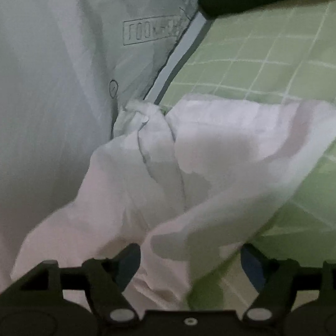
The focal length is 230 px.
[request] Give me the direct distance from pixel (17, 237) to the pale quilt at pixel (15, 97). In millimetres, please.
[reply] 208
[request] How far is pixel (323, 199) from where the picture was taken? In millimetres, please.
[reply] 125
[request] For this image, is the pale quilt at pixel (15, 97) less than 120 mm away from the camera? Write 1 for yes and 0 for no.
[reply] 0
[request] I'm trying to figure out if pixel (324, 121) or pixel (310, 12) is closer to the camera. Which?
[reply] pixel (324, 121)
[request] How far is pixel (17, 237) from where the picture was taken? In millimetres, please.
[reply] 303
[request] Which one is less deep in the scene, pixel (271, 94) or pixel (24, 147)?
[reply] pixel (271, 94)
